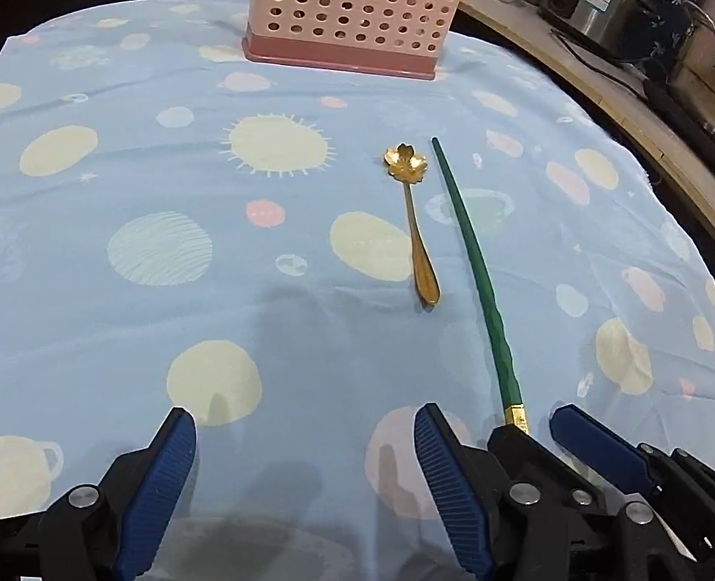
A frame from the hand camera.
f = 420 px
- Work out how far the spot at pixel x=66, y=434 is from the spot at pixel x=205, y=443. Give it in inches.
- 2.1 inches.
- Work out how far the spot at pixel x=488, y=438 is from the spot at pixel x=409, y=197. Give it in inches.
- 5.6 inches.
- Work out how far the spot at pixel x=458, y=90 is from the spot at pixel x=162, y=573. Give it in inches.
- 16.8 inches.
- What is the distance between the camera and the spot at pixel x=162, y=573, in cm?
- 10.2 centimeters.
